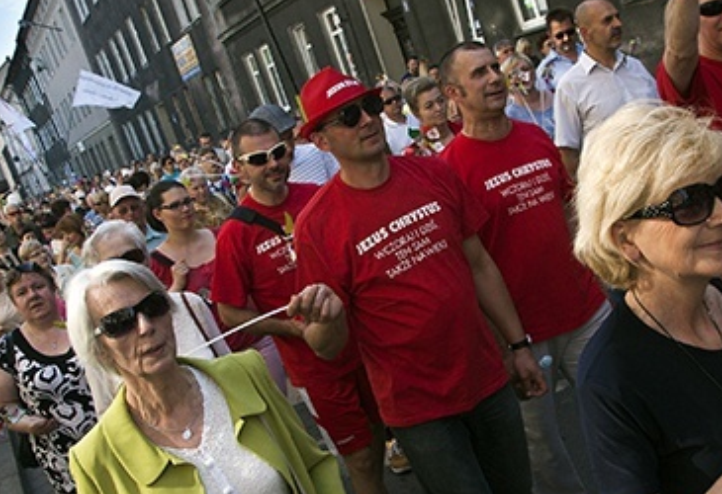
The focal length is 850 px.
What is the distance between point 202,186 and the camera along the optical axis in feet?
27.1

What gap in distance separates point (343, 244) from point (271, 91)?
85.2 ft

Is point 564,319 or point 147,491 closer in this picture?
point 147,491

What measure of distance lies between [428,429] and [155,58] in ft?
128

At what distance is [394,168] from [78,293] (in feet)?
4.28

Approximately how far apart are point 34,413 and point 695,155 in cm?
347

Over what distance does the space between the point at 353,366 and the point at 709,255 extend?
2.32 meters

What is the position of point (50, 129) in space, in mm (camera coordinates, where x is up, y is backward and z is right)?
(9458, -74610, -25243)

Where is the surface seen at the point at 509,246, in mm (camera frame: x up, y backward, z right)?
(4, -3831, 673)

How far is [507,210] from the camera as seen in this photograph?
3817 mm

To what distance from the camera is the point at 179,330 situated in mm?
2968

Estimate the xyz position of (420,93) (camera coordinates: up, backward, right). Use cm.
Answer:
(119, -677, 47)

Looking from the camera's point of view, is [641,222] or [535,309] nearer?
[641,222]

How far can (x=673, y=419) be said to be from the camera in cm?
170

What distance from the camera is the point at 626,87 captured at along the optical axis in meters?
4.53

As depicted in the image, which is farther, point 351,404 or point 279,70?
point 279,70

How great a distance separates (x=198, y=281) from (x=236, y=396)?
2.65 m

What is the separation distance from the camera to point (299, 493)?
234cm

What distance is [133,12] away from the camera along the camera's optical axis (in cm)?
4040

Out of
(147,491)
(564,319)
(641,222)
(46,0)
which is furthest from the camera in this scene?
(46,0)

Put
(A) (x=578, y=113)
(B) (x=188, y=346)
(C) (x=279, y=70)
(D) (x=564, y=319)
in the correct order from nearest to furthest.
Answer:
1. (B) (x=188, y=346)
2. (D) (x=564, y=319)
3. (A) (x=578, y=113)
4. (C) (x=279, y=70)

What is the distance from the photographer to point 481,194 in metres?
3.84

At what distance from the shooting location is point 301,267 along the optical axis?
319 centimetres
